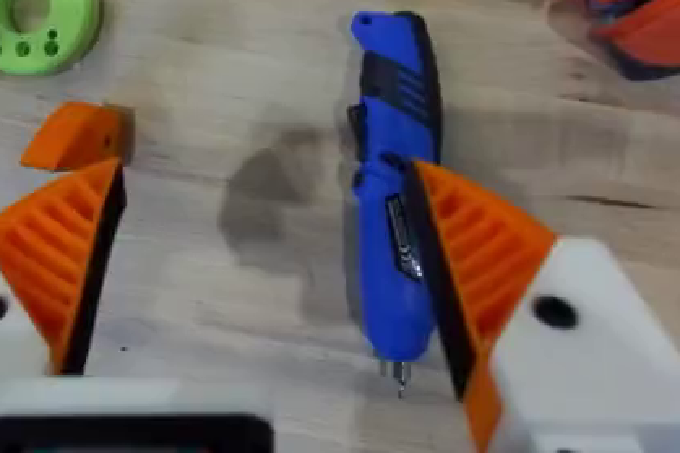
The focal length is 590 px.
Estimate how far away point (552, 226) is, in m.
0.37
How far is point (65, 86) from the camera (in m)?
0.40
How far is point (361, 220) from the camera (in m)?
0.35
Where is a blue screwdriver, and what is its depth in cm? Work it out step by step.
Pixel: (396, 112)
Edges: (394, 13), (394, 379)
Span in the image = 379 - 13 = 366 px
Real span ≈ 21.4 cm
Depth = focal length · real span / span in the image = 590 · 21.4 / 366 = 34.5 cm
